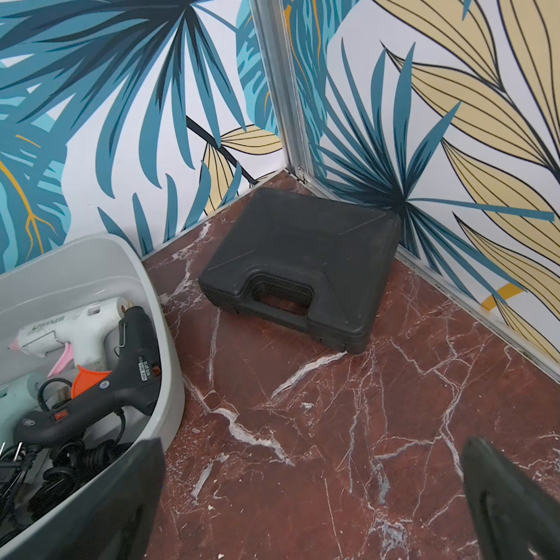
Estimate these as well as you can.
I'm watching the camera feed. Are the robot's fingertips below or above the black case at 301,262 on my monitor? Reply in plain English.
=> The robot's fingertips appear below the black case at 301,262 in the image.
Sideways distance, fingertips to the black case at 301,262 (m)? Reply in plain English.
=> Lining my fingers up with the black case at 301,262 takes a sideways move of 0.014 m left.
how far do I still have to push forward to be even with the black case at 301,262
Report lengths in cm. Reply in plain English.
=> Projected onto the approach axis, the distance from the fingertips to the black case at 301,262 comes to 30.7 cm.
